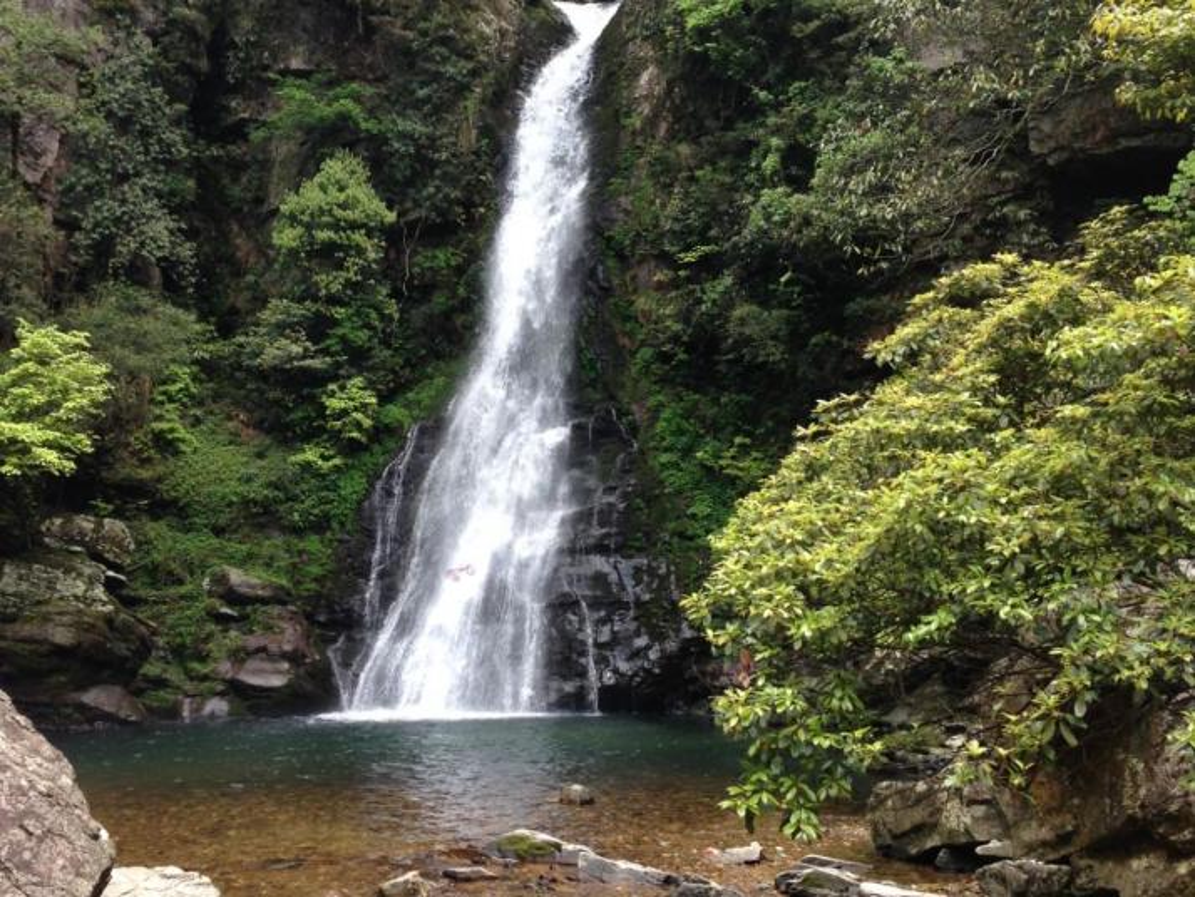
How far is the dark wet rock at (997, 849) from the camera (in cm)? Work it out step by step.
Endpoints: (974, 849), (1014, 849)
Real size: about 33.3 cm
Size in the image = 1014 - 974 = 40 px
Focal length: about 940 px
Depth = focal length * real size / size in the image = 940 * 33.3 / 40 = 782.5 cm
